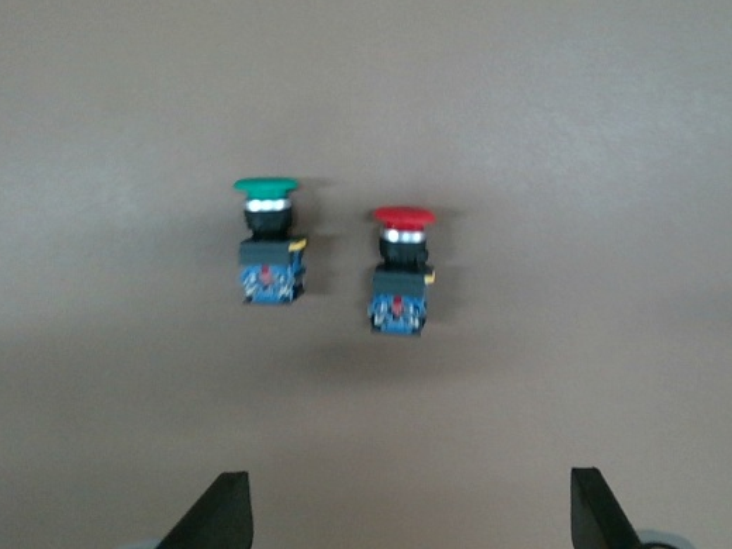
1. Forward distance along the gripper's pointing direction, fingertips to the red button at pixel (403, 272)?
The forward offset of the red button at pixel (403, 272) from the gripper's fingertips along the tool axis is 7 inches.
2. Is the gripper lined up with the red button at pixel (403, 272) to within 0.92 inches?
No.
